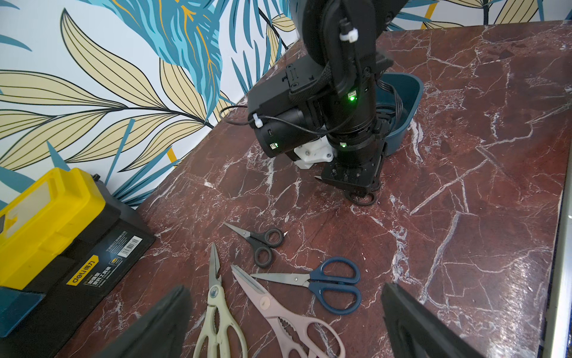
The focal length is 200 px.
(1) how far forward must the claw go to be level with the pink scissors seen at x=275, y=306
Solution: 11.4 centimeters along the approach axis.
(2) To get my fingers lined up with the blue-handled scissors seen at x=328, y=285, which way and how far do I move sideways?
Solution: 5.9 centimeters to the right, more or less.
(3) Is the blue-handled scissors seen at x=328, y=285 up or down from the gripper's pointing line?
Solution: Shift down.
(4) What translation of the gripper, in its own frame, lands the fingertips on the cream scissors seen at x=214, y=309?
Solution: It's 11.0 centimeters to the left, 22.3 centimeters down and 12.8 centimeters forward.
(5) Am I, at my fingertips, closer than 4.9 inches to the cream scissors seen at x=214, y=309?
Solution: No
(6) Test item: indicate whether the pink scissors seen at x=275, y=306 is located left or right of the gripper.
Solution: It's left for the pink scissors seen at x=275, y=306.
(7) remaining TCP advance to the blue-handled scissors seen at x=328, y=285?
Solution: 12.1 centimeters more.
